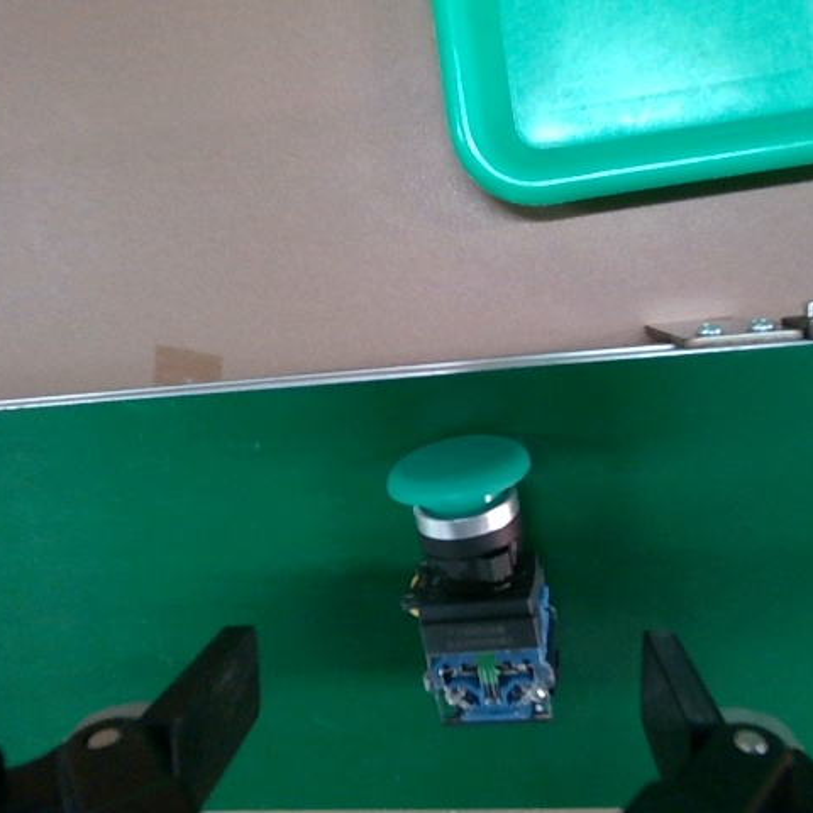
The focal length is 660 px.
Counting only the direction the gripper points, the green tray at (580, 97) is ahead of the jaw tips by 9 centimetres.
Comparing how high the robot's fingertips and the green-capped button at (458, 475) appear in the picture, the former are lower.
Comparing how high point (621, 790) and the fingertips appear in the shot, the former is lower.
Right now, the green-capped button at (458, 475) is 4 centimetres from the gripper tips.
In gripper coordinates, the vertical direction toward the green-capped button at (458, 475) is up.
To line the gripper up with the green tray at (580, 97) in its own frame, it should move 4 centimetres right and 16 centimetres up.
